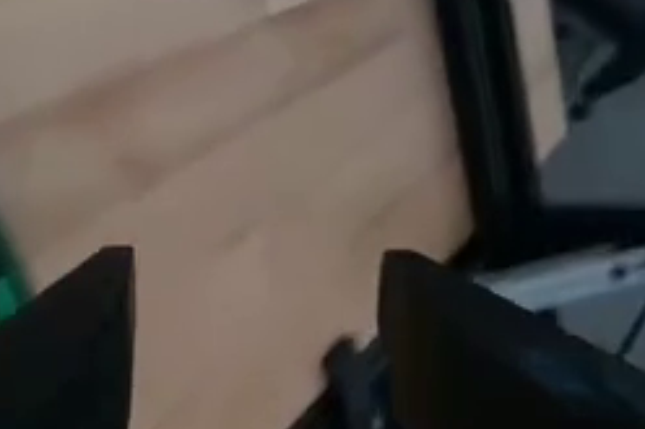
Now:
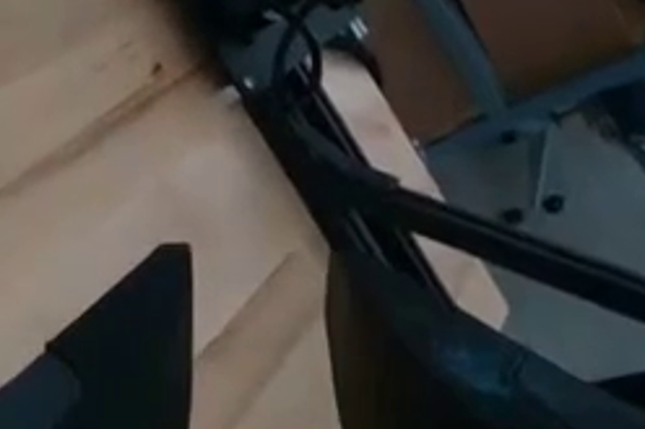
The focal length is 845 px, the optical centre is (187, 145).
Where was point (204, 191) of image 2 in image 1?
out of view
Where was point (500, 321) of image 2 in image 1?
[555, 142]
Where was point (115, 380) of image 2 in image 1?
on the gripper
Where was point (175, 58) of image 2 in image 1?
out of view
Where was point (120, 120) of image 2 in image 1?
out of view
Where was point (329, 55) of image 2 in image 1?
out of view
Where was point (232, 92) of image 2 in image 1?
out of view
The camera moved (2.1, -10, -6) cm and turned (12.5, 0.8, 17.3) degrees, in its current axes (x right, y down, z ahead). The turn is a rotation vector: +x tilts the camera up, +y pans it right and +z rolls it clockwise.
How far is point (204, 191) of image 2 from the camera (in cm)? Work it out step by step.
Same point in image 1: out of view, so can't triangulate
Depth ≈ 53.5 cm
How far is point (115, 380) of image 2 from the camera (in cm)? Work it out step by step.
Same point in image 1: it moves with the camera, so can't triangulate
Depth ≈ 6.8 cm
